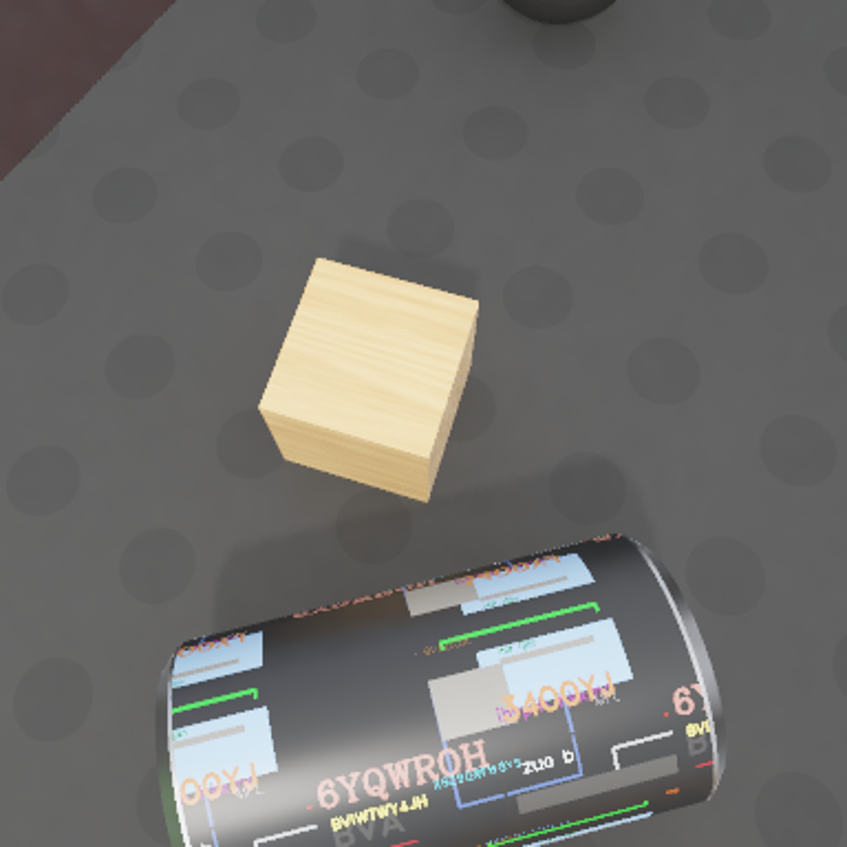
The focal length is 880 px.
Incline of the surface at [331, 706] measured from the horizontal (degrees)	13 deg
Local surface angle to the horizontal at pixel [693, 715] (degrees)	22 deg
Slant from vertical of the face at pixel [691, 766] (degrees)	46 deg
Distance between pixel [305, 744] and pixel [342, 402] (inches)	3.4 in
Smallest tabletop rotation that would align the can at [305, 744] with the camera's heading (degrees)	75 deg
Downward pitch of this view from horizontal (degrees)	71 deg
